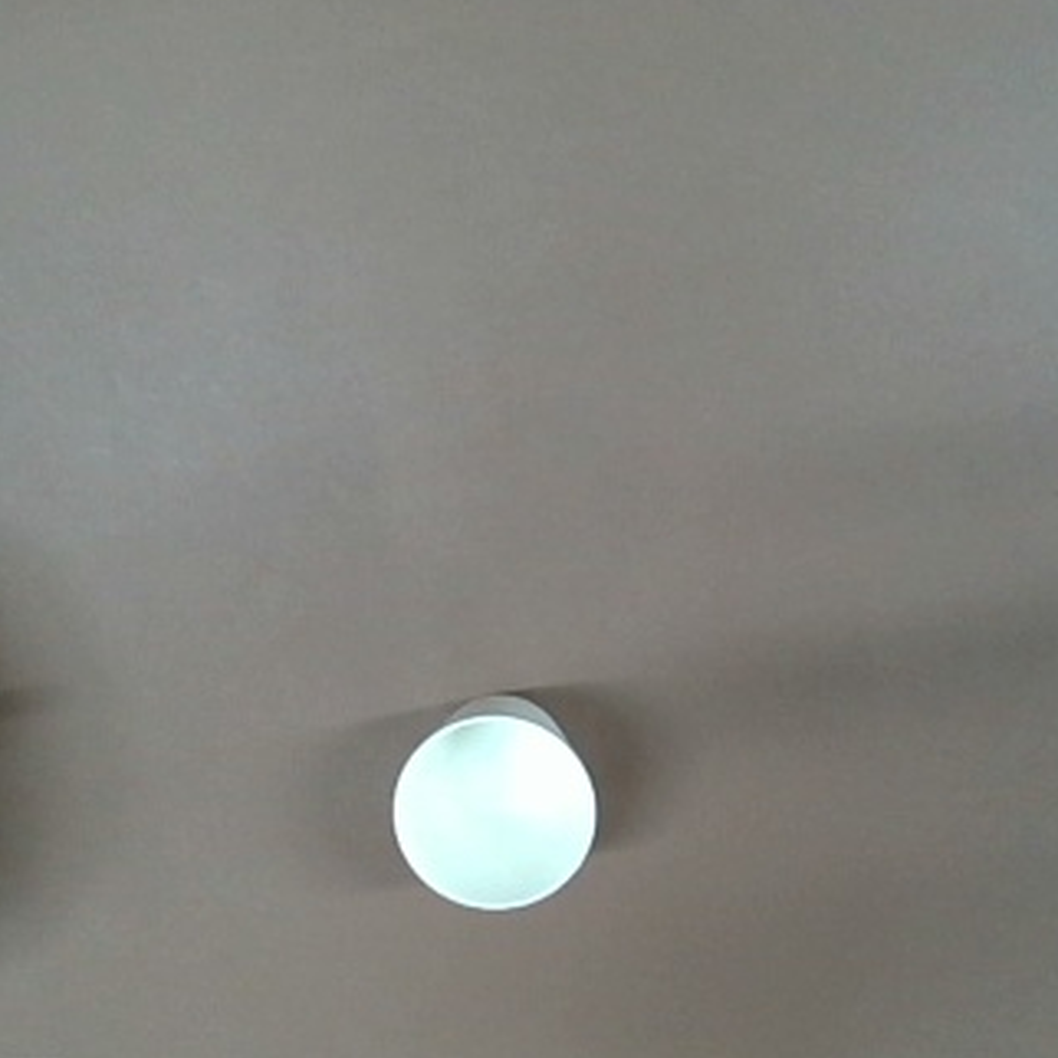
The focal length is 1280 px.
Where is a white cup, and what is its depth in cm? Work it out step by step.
Position in the image: (491, 800)
Opposite edges: (425, 882), (567, 740)
Apparent size = sqrt((567 - 425)^2 + (882 - 740)^2) = 201 px
Physical size ≈ 7.9 cm
Distance from the camera = focal length * physical size / apparent size = 1280 * 7.9 / 201 = 50.3 cm
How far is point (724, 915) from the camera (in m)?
0.580
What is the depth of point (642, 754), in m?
0.567
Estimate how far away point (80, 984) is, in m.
0.589
